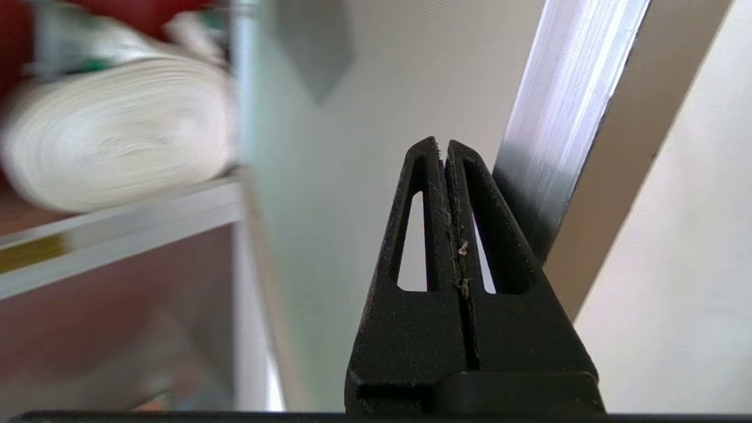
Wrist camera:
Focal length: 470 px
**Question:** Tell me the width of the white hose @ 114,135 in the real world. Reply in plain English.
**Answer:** The estimated width of the white hose @ 114,135 is 18.5 cm.

